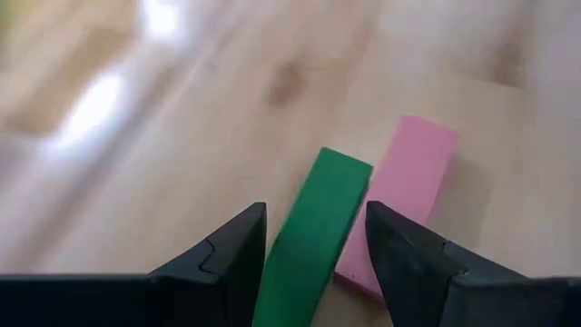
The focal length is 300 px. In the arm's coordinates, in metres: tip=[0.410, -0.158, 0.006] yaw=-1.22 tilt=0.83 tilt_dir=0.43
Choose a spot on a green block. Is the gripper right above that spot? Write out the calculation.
Green block: at (312, 231)
Spot straight below the gripper: (319, 220)
Error right in the image ≈ -0.002 m
Error up in the image ≈ -0.003 m
Image right, in the arm's axes = (cos(yaw), sin(yaw)) = (cos(-1.22), sin(-1.22)) = (0.344, -0.939)
Image up, in the arm's axes = (-sin(yaw), cos(yaw)) = (0.939, 0.344)
Move = error right × image right + error up × image up = -0.002 × (0.344, -0.939) + (-0.003) × (0.939, 0.344) = (-0.004, 0.001) m
New position = tip + move = (0.410, -0.158) + (-0.004, 0.001) = (0.406, -0.157) m
Distance to move = √((-0.004)² + 0.001²) = 0.004 m
Lined up (within 0.02 m)? 0.004 < 0.02, so yes
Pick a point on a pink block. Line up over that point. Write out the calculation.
Pink block: at (398, 202)
Spot straight below the gripper: (319, 220)
Error right in the image ≈ 0.030 m
Error up in the image ≈ 0.005 m
Image right, in the arm's axes = (cos(yaw), sin(yaw)) = (cos(-1.22), sin(-1.22)) = (0.344, -0.939)
Image up, in the arm's axes = (-sin(yaw), cos(yaw)) = (0.939, 0.344)
Move = error right × image right + error up × image up = 0.030 × (0.344, -0.939) + 0.005 × (0.939, 0.344) = (0.015, -0.026) m
New position = tip + move = (0.410, -0.158) + (0.015, -0.026) = (0.425, -0.184) m
Distance to move = √(0.015² + (-0.026)²) = 0.030 m
Already lined up (within 0.02 m)? 0.030 ≥ 0.02, so no
